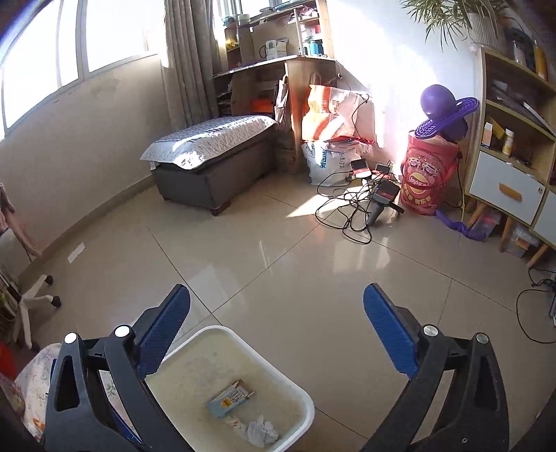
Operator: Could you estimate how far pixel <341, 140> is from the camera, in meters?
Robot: 0.978
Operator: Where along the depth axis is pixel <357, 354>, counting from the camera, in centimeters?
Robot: 45.6
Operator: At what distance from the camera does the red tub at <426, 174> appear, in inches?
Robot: 28.4
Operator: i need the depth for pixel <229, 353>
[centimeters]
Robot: 34.0
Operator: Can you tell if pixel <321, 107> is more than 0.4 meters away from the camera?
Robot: yes
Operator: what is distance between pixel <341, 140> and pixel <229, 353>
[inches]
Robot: 39.6
